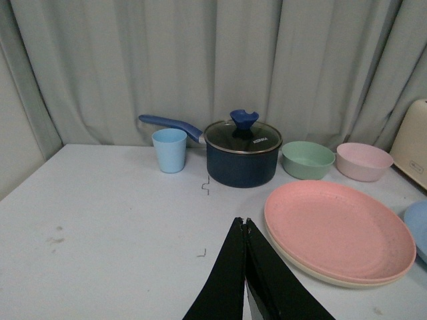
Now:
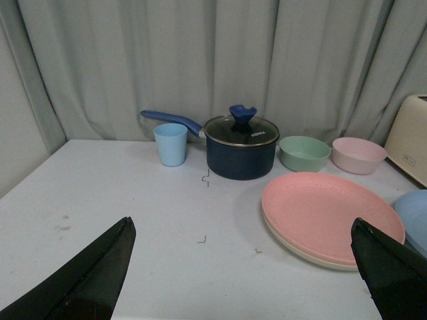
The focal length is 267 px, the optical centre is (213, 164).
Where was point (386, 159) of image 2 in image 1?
[392, 165]
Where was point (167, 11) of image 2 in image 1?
[165, 12]
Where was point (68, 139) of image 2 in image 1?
[64, 143]
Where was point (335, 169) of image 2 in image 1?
[340, 176]
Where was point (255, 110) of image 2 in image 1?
[257, 115]
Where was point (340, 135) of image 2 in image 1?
[344, 140]
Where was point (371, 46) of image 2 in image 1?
[377, 49]
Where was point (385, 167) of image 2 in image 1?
[392, 173]
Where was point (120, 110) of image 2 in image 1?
[117, 114]
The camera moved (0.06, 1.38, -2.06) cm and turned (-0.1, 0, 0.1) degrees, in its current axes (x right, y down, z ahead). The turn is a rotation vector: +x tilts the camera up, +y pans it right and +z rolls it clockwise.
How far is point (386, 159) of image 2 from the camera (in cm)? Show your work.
Same point in image 1: (392, 165)
Lens distortion: small
Corrected for the turn = (392, 165) rotated by (0.1, 0, -0.1) degrees = (392, 164)
Shift in x = 392 - 386 = 6 px, too small to triangulate
Estimated depth: about 67.4 cm
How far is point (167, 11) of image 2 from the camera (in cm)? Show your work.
Same point in image 1: (165, 12)
Lens distortion: small
Corrected for the turn = (165, 12) rotated by (0.1, 0, -0.1) degrees = (165, 11)
Shift in x = 165 - 167 = -2 px, too small to triangulate
Estimated depth: about 52.9 cm
